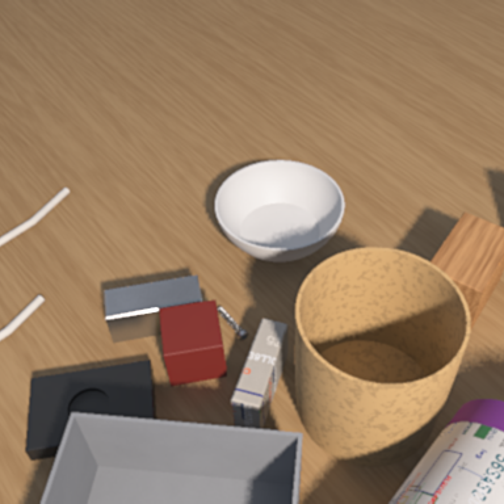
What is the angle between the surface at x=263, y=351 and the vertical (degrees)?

90

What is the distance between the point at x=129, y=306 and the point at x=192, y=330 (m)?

0.043

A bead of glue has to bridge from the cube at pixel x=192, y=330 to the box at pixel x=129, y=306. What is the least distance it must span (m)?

0.004

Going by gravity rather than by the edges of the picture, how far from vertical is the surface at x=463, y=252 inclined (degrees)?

90

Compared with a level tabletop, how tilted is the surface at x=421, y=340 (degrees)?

88

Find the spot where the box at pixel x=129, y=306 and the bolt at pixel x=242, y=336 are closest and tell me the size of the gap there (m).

0.008

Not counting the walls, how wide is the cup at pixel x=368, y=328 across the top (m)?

0.074

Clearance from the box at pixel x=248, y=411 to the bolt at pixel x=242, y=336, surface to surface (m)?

0.012

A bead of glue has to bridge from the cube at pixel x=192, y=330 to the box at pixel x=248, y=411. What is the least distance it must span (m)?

0.014

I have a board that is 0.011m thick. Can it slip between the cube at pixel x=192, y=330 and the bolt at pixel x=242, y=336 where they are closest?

No.

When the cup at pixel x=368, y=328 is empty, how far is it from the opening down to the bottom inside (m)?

0.075

